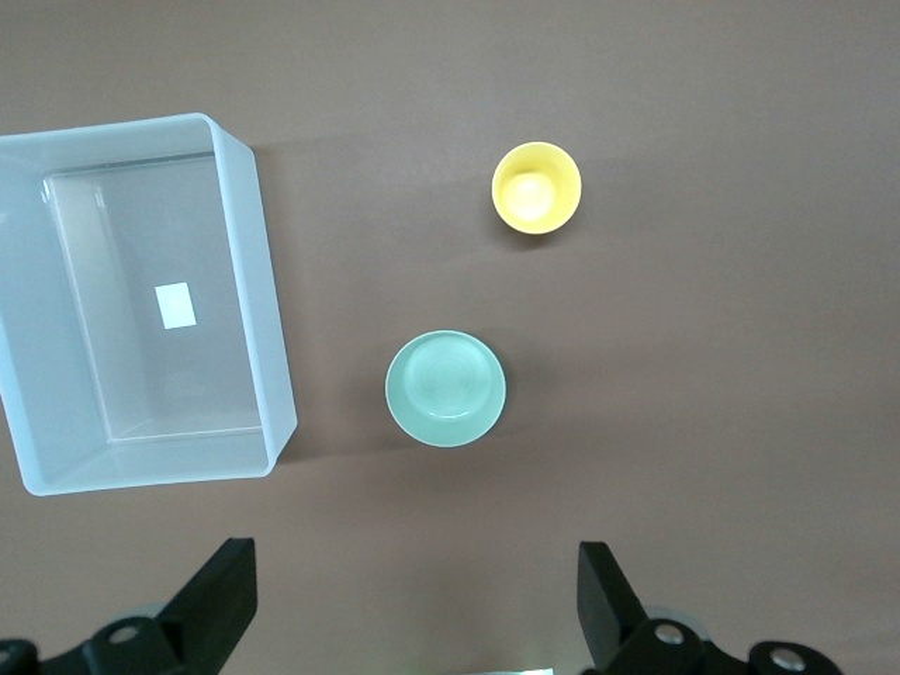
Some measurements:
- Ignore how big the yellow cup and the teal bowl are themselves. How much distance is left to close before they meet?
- about 11.8 cm
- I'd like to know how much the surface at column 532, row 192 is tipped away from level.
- about 4°
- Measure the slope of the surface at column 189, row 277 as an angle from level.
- about 3°
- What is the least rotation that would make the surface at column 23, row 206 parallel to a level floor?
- about 82°
